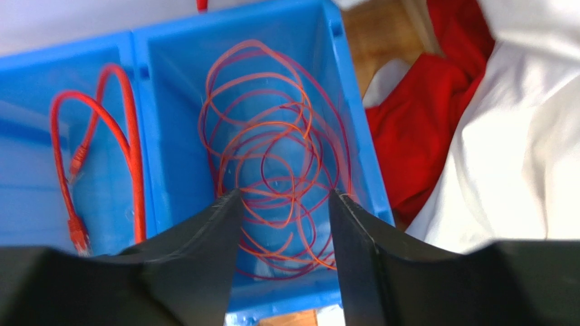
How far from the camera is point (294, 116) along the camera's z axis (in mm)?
309

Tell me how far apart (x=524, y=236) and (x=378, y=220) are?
0.18 metres

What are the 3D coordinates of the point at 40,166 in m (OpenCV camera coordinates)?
(-0.233, 0.004, 0.274)

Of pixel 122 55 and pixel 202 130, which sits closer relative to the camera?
pixel 122 55

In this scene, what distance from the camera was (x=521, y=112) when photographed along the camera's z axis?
0.19 m

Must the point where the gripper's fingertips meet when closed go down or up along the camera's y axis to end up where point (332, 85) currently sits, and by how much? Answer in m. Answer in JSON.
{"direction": "up", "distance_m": 0.076}

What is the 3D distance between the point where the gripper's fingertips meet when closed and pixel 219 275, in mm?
60

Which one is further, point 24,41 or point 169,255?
point 24,41

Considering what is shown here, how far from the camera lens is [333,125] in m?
0.26

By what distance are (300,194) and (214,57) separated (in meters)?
0.15

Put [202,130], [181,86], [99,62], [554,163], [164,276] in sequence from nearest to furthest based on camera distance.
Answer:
[164,276] → [554,163] → [99,62] → [181,86] → [202,130]

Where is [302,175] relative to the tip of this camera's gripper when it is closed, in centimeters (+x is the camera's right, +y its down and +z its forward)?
(1.6, -0.3, 14.9)

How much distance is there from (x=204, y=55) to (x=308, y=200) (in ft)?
0.54

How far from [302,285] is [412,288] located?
0.731 feet

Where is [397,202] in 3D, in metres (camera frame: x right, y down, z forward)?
(0.097, 0.036, 0.255)

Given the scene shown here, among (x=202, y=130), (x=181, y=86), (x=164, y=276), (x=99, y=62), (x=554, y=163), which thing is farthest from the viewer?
(x=202, y=130)

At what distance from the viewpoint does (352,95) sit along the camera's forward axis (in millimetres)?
199

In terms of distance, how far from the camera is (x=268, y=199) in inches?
11.72

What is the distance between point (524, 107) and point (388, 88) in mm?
135

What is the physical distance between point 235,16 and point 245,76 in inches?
3.20

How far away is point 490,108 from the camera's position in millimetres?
196

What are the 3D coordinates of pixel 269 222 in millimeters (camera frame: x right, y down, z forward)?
(-17, 61, 293)

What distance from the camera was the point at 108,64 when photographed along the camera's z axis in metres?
0.23

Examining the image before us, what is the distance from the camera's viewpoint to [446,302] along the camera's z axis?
4.4 centimetres

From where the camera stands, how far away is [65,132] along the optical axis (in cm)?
31.2

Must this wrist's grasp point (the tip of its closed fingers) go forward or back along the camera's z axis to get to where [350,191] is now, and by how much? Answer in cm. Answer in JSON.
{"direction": "forward", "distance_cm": 8.6}

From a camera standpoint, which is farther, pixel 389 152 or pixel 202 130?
pixel 202 130
